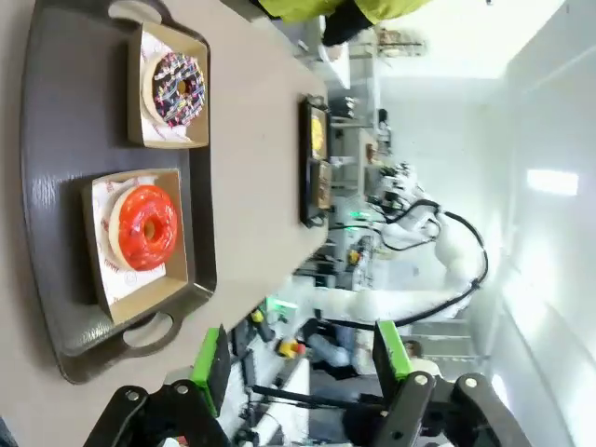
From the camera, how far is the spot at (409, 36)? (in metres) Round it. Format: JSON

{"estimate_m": 3.9}

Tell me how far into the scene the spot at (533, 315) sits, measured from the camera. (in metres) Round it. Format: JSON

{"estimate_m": 2.7}

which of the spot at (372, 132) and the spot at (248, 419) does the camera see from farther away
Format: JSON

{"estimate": "spot at (372, 132)"}

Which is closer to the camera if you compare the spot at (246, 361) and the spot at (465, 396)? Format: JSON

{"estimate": "spot at (465, 396)"}

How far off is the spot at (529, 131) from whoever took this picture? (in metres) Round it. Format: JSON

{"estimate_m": 2.9}

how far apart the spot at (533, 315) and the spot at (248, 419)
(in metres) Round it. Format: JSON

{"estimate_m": 3.1}

